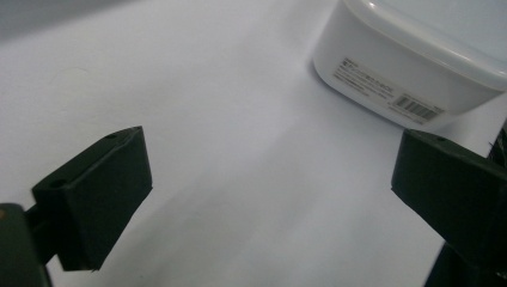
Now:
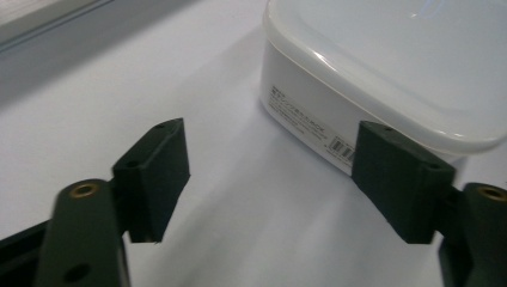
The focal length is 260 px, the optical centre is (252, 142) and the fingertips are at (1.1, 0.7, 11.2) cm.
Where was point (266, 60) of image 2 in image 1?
[332, 25]
